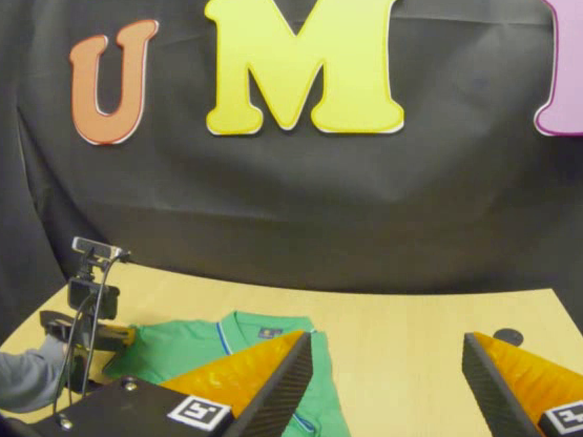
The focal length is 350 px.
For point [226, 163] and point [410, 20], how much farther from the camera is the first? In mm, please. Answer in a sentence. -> Relative to the camera, point [226, 163] is deeper than point [410, 20] by 198 millimeters.
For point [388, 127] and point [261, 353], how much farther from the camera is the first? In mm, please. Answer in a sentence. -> Relative to the camera, point [388, 127] is deeper than point [261, 353] by 364 millimeters.
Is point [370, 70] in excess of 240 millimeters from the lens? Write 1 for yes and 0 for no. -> 1
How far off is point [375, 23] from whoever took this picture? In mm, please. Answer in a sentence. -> The z-distance from the camera to point [375, 23] is 438 millimeters.
